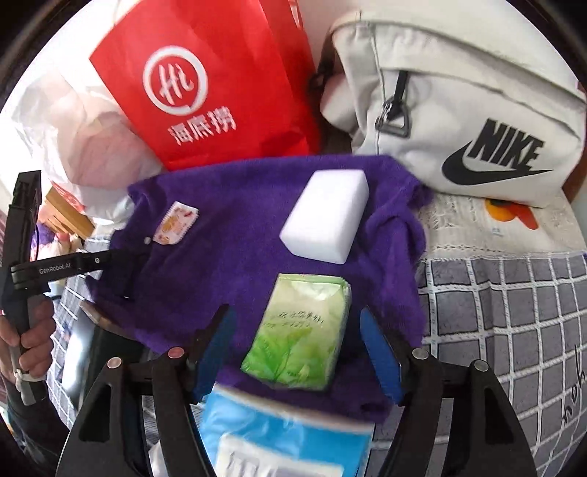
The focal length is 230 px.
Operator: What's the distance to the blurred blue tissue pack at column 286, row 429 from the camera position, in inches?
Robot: Approximately 3.2 inches.
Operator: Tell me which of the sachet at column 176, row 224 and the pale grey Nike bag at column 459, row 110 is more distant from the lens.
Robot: I think the sachet.
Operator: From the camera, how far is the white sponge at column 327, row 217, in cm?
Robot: 16.7 centimeters.
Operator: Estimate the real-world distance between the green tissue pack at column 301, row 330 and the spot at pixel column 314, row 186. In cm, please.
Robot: About 12.2 centimeters, straight-line.
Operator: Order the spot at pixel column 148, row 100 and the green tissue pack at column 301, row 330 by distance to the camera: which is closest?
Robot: The green tissue pack at column 301, row 330 is closest.
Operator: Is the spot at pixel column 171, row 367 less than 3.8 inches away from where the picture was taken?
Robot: yes
